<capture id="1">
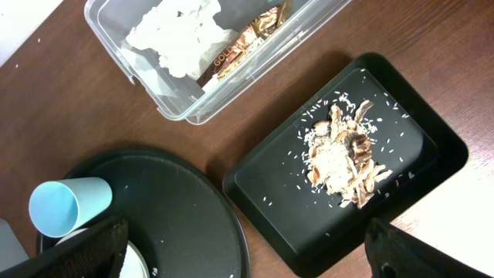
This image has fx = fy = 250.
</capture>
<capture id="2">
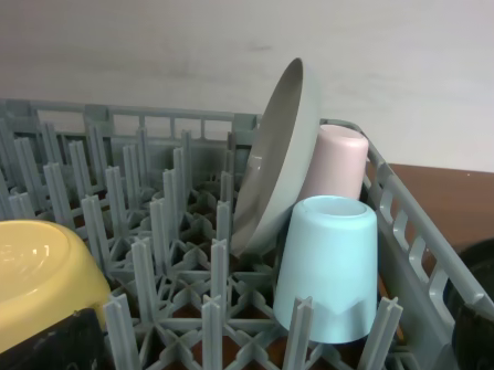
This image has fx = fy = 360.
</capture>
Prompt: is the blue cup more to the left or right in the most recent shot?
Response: right

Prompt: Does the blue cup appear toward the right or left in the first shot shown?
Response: left

